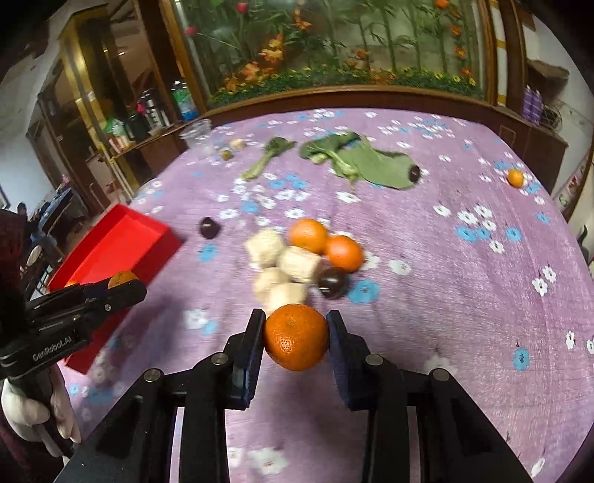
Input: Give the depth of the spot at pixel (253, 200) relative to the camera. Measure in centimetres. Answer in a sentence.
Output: The spot at pixel (253, 200) has a depth from the camera of 30.6 centimetres.
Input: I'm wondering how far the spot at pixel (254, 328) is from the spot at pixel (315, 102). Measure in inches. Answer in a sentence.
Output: From the spot at pixel (315, 102) to the spot at pixel (254, 328) it is 51.0 inches.
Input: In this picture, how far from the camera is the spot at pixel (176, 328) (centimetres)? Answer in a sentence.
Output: The camera sees the spot at pixel (176, 328) at a depth of 19.4 centimetres.
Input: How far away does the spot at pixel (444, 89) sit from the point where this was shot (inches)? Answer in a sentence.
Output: The camera is separated from the spot at pixel (444, 89) by 30.6 inches.
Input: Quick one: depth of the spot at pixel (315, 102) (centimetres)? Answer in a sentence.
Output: The camera is separated from the spot at pixel (315, 102) by 104.4 centimetres.
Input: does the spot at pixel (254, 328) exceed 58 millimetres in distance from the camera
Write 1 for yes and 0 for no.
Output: 1
